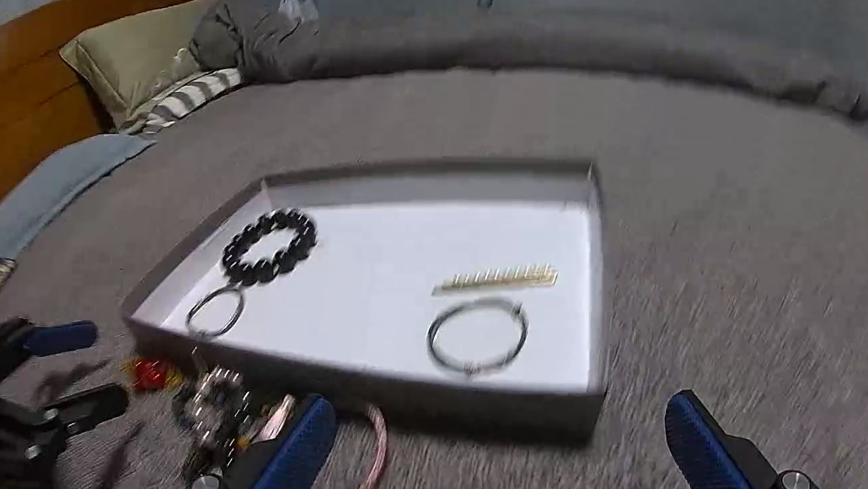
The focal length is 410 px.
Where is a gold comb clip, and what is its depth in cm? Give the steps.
Position in the image: (525, 276)
Opposite edges: (441, 283), (557, 274)
Size in the image = sqrt((557 - 441)^2 + (283 - 274)^2) = 116 px
True size: about 6.6 cm
Distance = focal length * true size / size in the image = 410 * 6.6 / 116 = 23.3 cm
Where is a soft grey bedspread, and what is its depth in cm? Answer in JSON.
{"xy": [782, 273], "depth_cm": 22.5}
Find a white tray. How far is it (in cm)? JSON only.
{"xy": [342, 324], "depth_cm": 21.5}
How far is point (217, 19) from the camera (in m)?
0.834
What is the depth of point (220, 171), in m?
0.436
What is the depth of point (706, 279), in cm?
22.5
